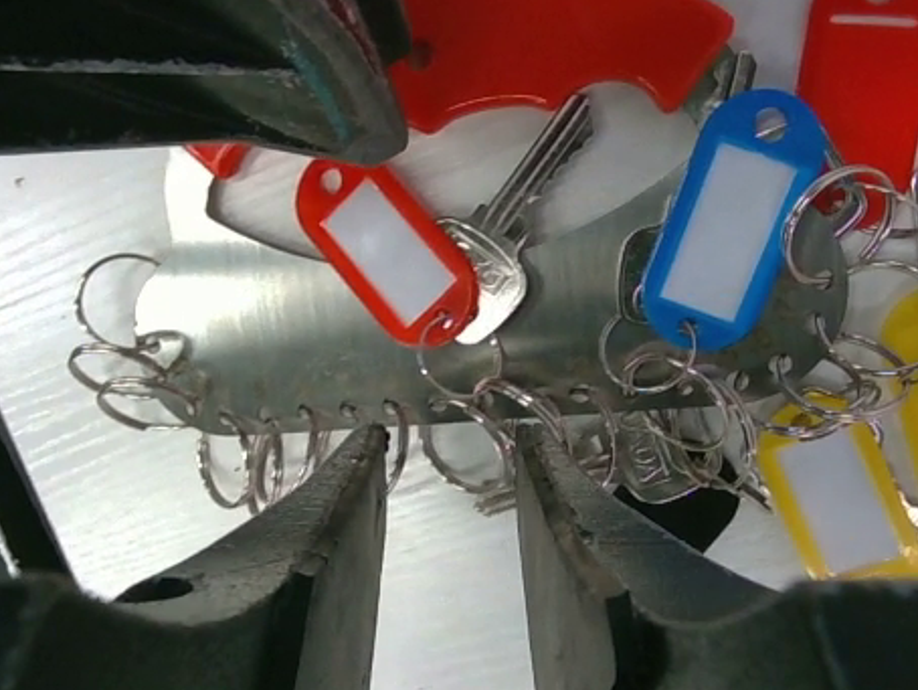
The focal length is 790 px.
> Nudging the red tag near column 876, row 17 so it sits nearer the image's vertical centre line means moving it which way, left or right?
left
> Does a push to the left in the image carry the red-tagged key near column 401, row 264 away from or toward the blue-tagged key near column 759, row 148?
away from
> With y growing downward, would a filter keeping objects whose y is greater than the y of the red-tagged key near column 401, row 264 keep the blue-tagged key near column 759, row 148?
no
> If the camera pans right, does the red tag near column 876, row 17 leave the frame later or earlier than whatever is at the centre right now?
later
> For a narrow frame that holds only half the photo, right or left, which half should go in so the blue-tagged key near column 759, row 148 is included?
right
